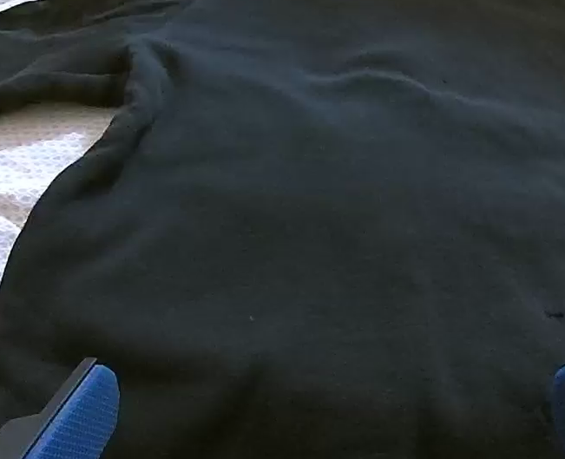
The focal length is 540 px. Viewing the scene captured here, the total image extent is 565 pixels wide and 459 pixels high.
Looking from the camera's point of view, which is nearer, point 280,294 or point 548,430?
point 548,430

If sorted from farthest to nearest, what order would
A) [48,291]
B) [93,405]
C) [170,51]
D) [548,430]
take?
[170,51]
[48,291]
[548,430]
[93,405]

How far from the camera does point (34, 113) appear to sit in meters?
0.245

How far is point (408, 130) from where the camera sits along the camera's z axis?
223 mm

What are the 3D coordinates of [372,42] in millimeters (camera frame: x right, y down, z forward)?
(48, -101, 274)

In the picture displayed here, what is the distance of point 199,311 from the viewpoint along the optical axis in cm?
16.4

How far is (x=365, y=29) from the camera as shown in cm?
28.2

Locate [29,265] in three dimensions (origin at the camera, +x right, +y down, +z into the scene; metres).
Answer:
(-0.083, 0.012, 0.163)

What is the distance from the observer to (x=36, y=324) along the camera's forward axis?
154 mm

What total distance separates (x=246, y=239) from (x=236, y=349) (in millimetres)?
42

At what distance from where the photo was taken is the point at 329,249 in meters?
0.180

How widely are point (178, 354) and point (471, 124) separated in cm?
16.1

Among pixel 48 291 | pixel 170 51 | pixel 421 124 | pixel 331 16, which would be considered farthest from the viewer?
pixel 331 16

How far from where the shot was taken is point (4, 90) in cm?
24.0

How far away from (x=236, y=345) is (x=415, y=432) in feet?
0.190

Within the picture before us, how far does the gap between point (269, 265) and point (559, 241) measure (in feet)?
0.355

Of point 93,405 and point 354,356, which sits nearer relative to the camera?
point 93,405

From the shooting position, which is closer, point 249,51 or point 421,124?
point 421,124

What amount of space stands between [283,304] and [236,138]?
8.1 centimetres

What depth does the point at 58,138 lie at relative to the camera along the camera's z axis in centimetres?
23.7

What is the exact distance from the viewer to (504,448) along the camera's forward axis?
133 mm

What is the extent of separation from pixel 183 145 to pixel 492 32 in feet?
0.653

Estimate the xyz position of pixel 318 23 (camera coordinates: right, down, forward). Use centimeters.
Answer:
(1.9, -11.6, 28.6)
